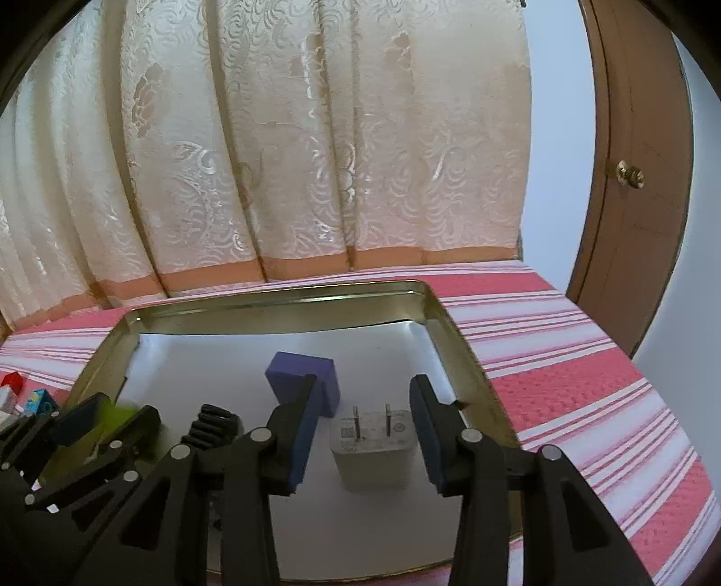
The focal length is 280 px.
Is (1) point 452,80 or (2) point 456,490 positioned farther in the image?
(1) point 452,80

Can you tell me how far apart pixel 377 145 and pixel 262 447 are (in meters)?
0.281

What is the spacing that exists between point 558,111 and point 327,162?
433 millimetres

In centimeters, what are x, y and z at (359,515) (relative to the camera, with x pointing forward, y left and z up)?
(11.6, 0.2, -10.6)

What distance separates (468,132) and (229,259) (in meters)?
0.332

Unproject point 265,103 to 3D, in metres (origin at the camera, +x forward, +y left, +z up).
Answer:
(0.219, 0.105, 0.220)

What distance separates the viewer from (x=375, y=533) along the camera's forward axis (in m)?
0.107

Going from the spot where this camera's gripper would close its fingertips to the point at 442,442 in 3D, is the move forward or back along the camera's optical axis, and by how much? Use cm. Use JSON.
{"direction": "back", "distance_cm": 5.5}

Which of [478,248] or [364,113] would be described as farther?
[478,248]

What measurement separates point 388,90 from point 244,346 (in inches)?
11.23

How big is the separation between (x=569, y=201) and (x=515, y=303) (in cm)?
33.2

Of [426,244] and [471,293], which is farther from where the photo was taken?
[426,244]

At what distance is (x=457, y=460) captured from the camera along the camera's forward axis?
0.069 m

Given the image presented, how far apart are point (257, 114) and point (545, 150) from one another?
455 mm

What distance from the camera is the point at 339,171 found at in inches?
10.95

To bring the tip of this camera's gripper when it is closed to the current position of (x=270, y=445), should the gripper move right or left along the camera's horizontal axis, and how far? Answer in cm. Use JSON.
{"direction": "left", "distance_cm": 2.8}

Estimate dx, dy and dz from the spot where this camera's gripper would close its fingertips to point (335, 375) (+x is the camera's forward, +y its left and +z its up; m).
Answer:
(0.037, 0.019, -0.003)

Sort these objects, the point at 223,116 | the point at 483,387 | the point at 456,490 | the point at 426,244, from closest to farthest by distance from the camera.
the point at 456,490, the point at 483,387, the point at 223,116, the point at 426,244

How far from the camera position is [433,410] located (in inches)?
3.52

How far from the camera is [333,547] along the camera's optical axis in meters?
0.101

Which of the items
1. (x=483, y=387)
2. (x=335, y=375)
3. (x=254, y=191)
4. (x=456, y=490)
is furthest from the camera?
(x=254, y=191)

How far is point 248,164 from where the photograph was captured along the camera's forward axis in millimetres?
263

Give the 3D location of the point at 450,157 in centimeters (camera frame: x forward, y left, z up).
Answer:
(27.9, -10.3, 18.1)

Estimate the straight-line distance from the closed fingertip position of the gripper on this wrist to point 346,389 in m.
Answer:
0.066

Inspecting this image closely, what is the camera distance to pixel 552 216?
16.54 inches

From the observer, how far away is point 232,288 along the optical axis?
1.105ft

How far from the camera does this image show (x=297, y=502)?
0.401 ft
